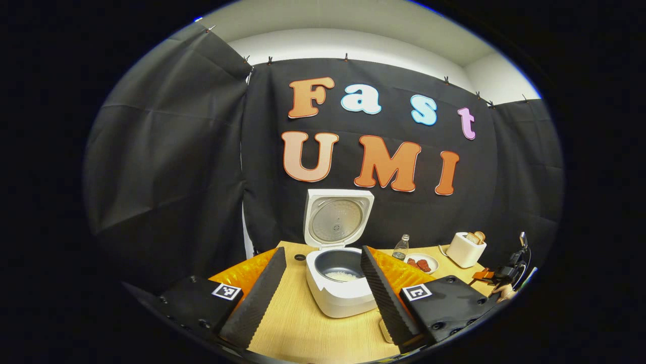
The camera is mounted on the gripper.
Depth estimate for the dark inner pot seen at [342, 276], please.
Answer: 594 mm.
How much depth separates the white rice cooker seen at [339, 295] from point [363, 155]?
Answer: 531 mm.
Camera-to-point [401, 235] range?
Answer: 857 mm.
